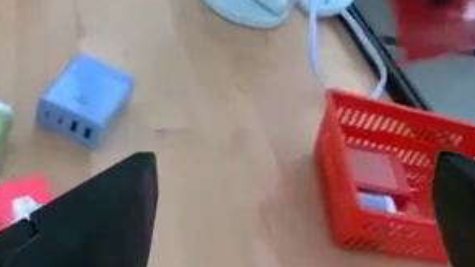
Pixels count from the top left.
(1) To help a person at the camera spot the red charger at (13, 199), should I tell them it's right or left of the blue block at (85, 98)?
Solution: Left.
(2) With y measured downward from the top of the image, whose center has the lower y number, the blue block at (85, 98) or the red charger at (13, 199)?
Solution: The blue block.
(3) If the red charger at (13, 199) and the blue block at (85, 98) traded places in a tray, with the blue block at (85, 98) moving to where the red charger at (13, 199) is, which way in the image would the blue block at (85, 98) move, right or left?
Solution: Left.
